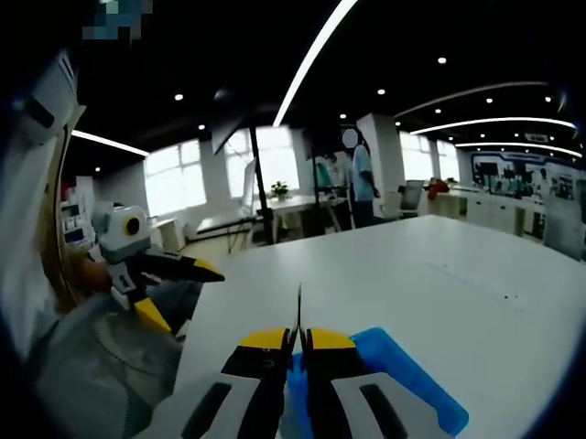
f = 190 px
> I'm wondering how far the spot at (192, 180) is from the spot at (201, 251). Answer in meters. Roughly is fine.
1.7m
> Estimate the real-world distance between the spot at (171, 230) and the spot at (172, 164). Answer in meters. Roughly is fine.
1.6m
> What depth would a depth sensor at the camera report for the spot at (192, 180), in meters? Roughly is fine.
3.8m
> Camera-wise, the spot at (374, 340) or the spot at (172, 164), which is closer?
The spot at (374, 340)
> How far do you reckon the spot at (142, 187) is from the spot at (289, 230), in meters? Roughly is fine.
3.8m
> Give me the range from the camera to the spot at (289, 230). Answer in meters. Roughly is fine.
3.0m
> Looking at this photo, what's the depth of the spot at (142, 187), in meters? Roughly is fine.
3.5m
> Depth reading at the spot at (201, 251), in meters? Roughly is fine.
3.3m
